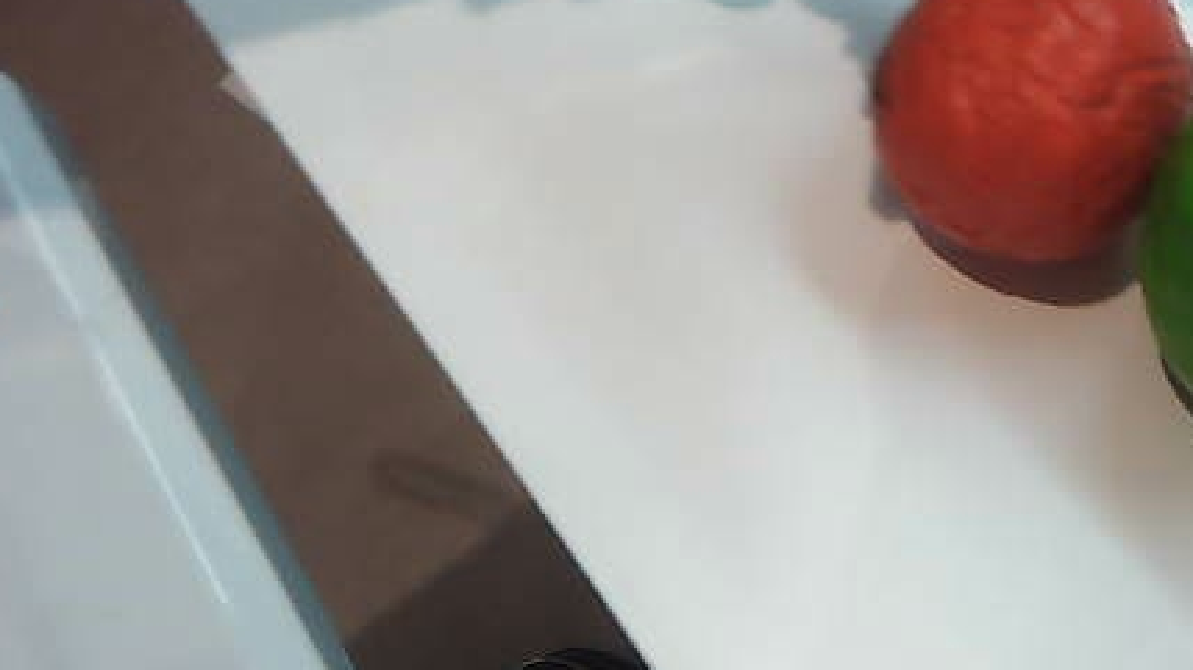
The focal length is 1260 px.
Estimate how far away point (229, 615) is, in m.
0.359
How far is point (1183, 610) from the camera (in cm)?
29.4
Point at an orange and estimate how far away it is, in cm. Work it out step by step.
Pixel: (1035, 79)
Opposite edges: (903, 24), (1157, 161)
Size in the image = sqrt((1157 - 903)**2 + (161 - 24)**2) = 289 px
Actual size ~ 6.5 cm
Distance = focal length * actual size / size in the image = 1260 * 6.5 / 289 = 28.3 cm
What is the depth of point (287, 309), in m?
1.348
